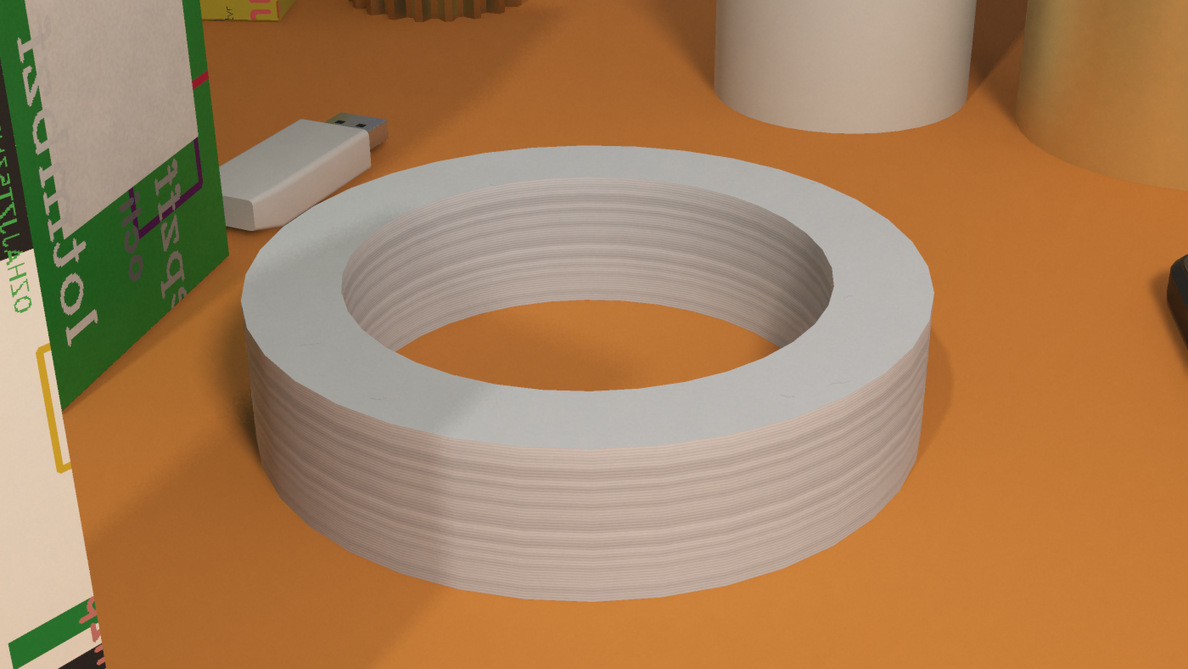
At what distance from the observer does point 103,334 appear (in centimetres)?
28.5

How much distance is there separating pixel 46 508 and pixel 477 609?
8.4 cm

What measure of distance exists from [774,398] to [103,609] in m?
0.094

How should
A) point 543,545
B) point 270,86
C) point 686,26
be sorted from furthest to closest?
point 686,26 > point 270,86 > point 543,545

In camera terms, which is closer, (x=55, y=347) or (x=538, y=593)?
(x=538, y=593)

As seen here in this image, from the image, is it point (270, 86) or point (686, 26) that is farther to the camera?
point (686, 26)

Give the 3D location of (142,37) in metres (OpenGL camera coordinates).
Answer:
(-0.075, 0.049, -0.286)

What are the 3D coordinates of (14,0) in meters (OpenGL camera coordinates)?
(-0.084, 0.049, -0.250)

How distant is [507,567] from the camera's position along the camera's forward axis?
23.0cm

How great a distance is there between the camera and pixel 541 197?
0.301m

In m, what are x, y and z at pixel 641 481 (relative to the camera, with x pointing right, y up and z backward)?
(0.006, -0.019, -0.223)

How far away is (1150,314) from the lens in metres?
0.305

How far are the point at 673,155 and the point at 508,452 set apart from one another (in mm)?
103

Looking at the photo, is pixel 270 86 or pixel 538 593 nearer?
pixel 538 593

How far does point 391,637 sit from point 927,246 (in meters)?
0.151

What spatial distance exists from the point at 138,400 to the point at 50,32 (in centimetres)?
6.0

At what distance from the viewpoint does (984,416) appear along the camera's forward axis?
27.4cm

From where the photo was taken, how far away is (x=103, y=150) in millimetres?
279

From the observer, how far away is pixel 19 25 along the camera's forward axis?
252 millimetres

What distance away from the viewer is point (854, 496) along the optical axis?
9.52 inches

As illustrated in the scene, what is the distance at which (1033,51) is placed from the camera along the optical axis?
0.374 meters

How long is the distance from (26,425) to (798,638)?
0.110 m

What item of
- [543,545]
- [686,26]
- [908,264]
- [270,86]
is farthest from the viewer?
[686,26]
